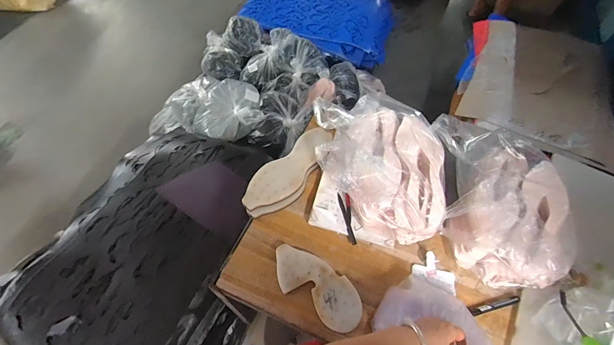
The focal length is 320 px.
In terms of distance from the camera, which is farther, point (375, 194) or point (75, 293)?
point (75, 293)

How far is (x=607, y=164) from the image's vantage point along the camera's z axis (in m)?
1.180

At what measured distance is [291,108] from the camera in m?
1.422

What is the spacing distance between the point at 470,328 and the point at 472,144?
0.409 meters

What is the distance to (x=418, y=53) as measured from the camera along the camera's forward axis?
7.113 feet

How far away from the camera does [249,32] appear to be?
1767 millimetres

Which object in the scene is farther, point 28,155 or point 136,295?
point 28,155

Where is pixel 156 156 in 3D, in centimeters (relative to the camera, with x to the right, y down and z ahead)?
(-57.1, -6.0, 122.7)

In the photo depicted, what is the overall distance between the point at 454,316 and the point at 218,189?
80.1cm

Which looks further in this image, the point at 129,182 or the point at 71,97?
the point at 71,97

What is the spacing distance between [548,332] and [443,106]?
132.3cm

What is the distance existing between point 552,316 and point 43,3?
3031 mm

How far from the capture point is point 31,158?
1766 mm

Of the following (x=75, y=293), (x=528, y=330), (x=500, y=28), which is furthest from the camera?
(x=500, y=28)

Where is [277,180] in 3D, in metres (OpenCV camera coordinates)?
(-0.072, 0.020, 0.782)

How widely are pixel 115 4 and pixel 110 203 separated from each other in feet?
5.951

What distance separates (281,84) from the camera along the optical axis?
61.79 inches

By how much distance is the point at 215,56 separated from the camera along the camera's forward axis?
1.741 m

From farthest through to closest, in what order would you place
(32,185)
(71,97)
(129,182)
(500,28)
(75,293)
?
(71,97) > (32,185) > (500,28) > (129,182) > (75,293)

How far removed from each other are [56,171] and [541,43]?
2.584m

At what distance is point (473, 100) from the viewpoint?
1378mm

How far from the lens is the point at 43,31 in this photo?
209.1cm

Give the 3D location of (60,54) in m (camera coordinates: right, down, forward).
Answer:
(-1.532, -0.737, 2.015)
